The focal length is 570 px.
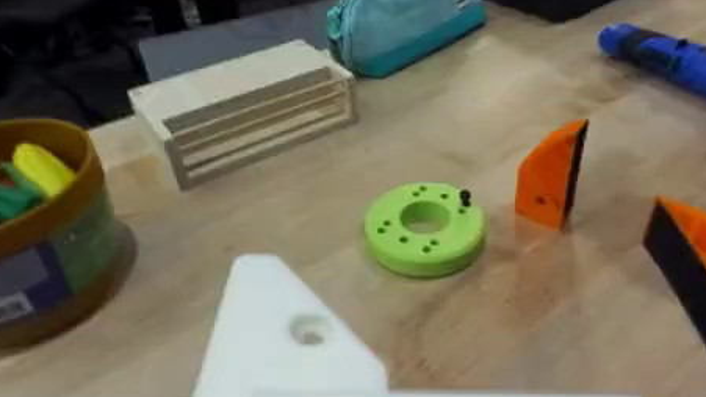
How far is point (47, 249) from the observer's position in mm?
345

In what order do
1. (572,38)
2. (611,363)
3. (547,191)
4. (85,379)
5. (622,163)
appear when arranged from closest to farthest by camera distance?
(611,363)
(85,379)
(547,191)
(622,163)
(572,38)

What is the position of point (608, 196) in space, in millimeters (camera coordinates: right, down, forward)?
(206, -2, 450)

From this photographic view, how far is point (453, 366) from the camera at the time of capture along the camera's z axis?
0.338 m

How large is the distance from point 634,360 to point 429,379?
0.123 meters

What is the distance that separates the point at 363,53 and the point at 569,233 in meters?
0.312

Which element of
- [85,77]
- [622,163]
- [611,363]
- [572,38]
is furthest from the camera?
[85,77]

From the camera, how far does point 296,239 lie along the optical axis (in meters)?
0.440

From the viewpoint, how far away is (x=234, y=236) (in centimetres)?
44.8

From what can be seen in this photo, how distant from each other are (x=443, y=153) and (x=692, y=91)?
272mm

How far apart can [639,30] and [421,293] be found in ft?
1.385

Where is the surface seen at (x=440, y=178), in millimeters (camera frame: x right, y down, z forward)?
(76, -17, 484)

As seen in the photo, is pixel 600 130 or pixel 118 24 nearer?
pixel 600 130

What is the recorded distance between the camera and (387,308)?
0.377 m

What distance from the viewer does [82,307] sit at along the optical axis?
38.5 centimetres

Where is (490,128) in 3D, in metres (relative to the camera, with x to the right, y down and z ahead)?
(0.133, -0.067, 0.541)

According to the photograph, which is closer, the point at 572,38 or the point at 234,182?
the point at 234,182

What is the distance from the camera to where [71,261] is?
1.187 feet

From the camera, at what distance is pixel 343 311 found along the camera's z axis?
38.0 cm

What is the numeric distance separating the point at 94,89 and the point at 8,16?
0.451m

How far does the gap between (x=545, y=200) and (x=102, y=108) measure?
7.842 ft

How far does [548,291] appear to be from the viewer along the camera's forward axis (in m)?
0.378

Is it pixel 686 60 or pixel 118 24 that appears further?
pixel 118 24
